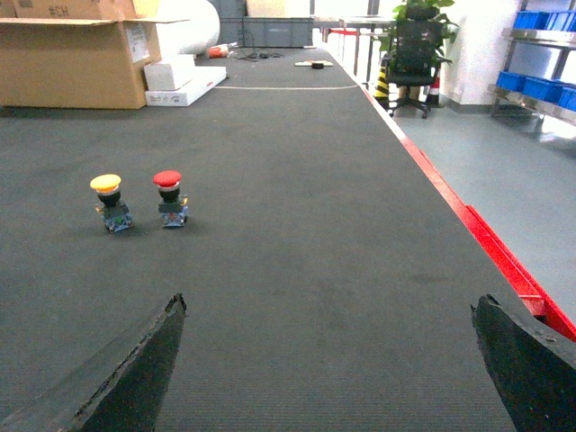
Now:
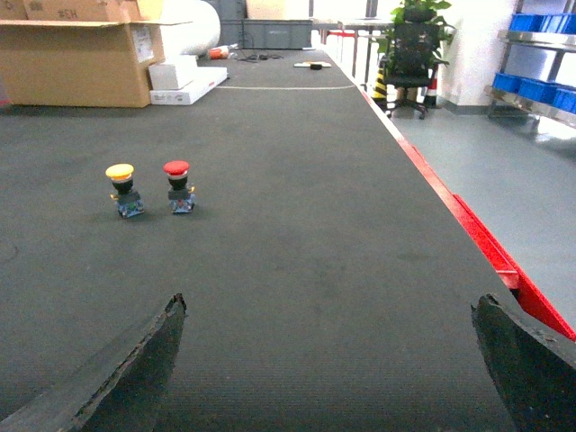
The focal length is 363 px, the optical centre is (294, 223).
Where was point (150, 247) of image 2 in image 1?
[138, 266]
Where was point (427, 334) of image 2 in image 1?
[446, 373]
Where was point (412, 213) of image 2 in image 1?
[423, 227]
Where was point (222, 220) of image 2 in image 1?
[218, 235]
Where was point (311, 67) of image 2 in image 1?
[313, 66]
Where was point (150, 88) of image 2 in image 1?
[146, 89]
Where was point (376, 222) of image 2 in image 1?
[384, 237]
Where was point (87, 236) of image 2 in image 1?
[70, 254]
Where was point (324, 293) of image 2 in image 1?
[329, 323]
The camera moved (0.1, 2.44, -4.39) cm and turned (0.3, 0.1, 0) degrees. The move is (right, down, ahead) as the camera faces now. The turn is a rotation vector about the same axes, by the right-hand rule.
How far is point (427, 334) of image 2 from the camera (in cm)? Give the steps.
Same point in image 1: (446, 373)
Lens distortion: small
Without the rotation = (446, 373) rotated by (-0.3, -0.1, 0) degrees = (446, 375)
Parallax in y = 375 - 334 = 41 px
Pixels from centre = 375 - 223 = 152 px
Depth = (focal length * move down - pixels from centre * move ahead) / parallax = (363 * 2.44 - 152 * (-4.39)) / 41 = (885.72 - (-667.28)) / 41 = 1553 / 41 = 37.9 cm
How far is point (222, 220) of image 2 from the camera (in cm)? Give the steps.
Same point in image 1: (218, 235)
Lens distortion: small
Without the rotation = (218, 235) rotated by (-0.3, -0.1, 0) degrees = (217, 237)
Parallax in y = 237 - 220 = 17 px
Pixels from centre = 237 - 223 = 14 px
Depth = (focal length * move down - pixels from centre * move ahead) / parallax = (363 * 2.44 - 14 * (-4.39)) / 17 = (885.72 - (-61.46)) / 17 = 947.18 / 17 = 55.7 cm
